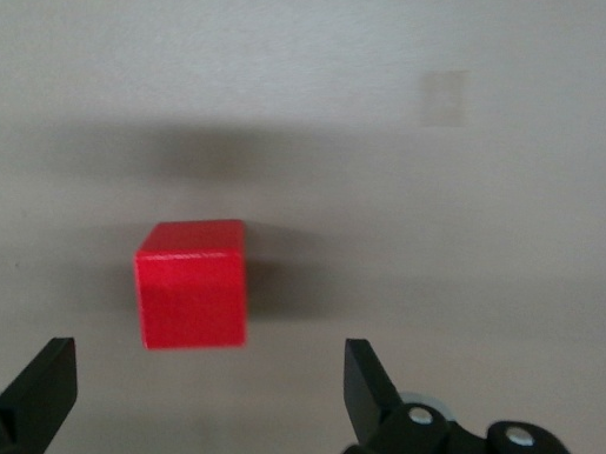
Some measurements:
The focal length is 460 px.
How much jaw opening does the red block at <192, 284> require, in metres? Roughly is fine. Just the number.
0.05

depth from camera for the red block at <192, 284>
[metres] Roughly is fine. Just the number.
0.20

